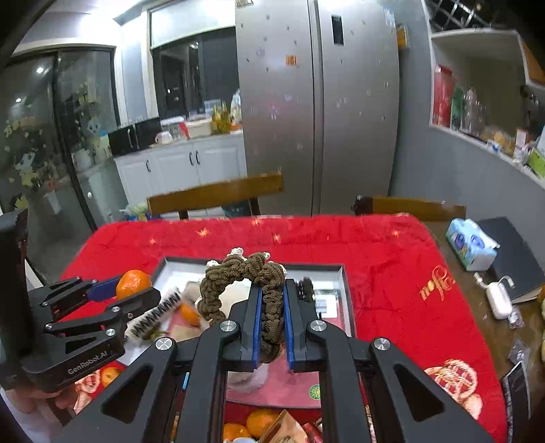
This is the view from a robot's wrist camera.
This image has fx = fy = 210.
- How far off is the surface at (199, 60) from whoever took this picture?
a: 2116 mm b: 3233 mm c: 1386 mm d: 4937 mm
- c
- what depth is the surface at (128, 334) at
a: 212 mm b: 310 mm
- a
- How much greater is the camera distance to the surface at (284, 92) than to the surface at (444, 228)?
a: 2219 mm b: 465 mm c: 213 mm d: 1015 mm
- b
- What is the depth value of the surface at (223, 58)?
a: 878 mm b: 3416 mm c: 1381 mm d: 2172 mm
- c
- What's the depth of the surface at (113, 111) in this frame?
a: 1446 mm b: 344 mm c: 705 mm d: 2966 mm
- a
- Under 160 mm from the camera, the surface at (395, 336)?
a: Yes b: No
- b
